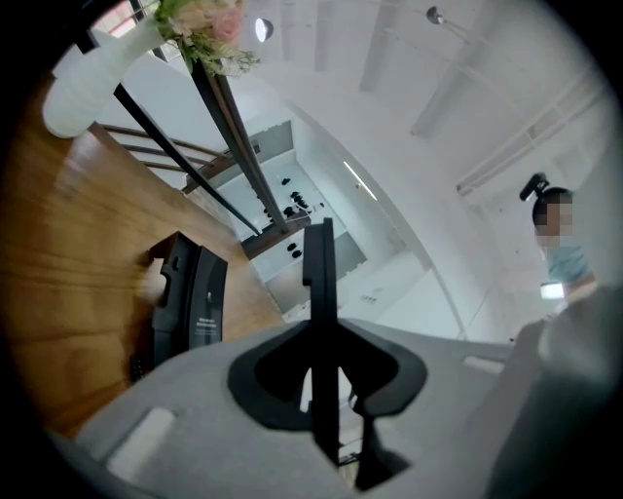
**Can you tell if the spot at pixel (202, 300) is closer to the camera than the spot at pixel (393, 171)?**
Yep

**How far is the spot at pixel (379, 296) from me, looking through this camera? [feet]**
About 7 ft

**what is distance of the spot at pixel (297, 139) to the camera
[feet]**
About 12 ft

